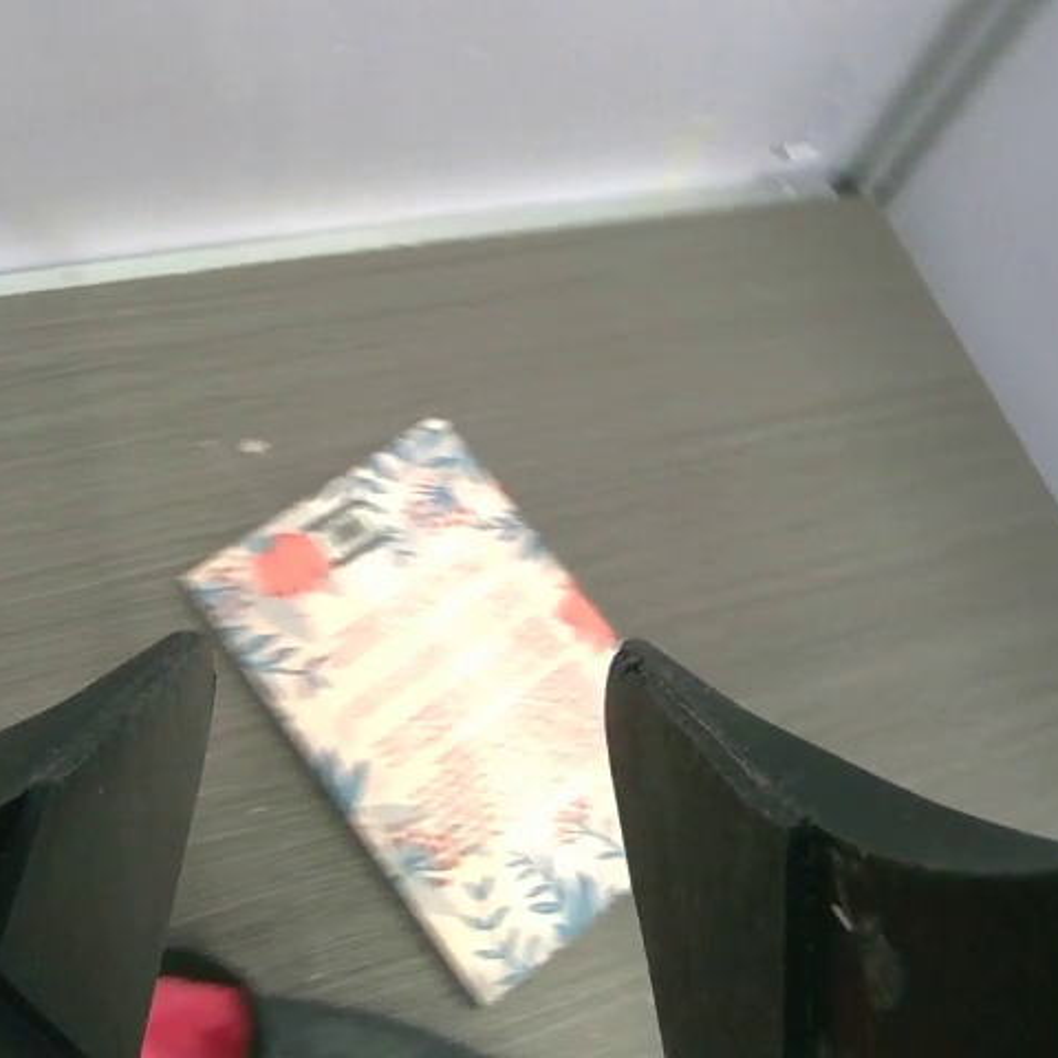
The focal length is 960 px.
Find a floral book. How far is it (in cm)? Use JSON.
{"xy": [417, 638], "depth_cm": 37.7}
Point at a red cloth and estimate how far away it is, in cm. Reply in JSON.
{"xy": [197, 1012], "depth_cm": 31.2}
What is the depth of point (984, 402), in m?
0.50
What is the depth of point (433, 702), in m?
0.37
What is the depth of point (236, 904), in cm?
35.1
